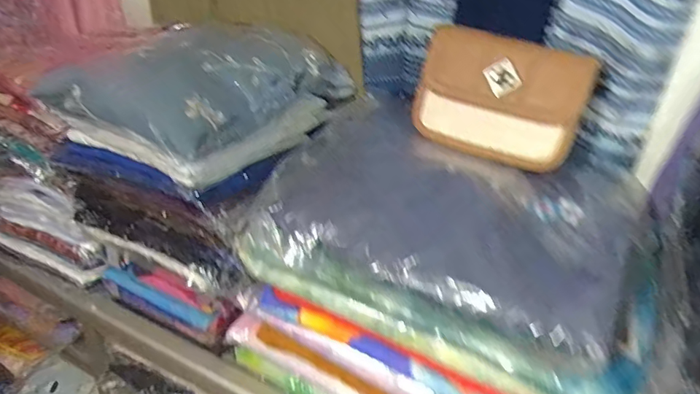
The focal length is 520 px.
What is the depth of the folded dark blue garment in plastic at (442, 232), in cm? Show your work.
Opposite edges: (261, 191), (626, 282)
Physical size ≈ 43.0 cm
Apparent size = √((626 − 261)² + (282 − 191)²) = 376 px
Depth = focal length × physical size / apparent size = 520 × 43.0 / 376 = 59.5 cm
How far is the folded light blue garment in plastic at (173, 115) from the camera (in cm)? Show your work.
Opposite edges: (71, 140), (331, 56)
Physical size ≈ 36.7 cm
Apparent size = √((331 − 71)² + (140 − 56)²) = 273 px
Depth = focal length × physical size / apparent size = 520 × 36.7 / 273 = 69.9 cm
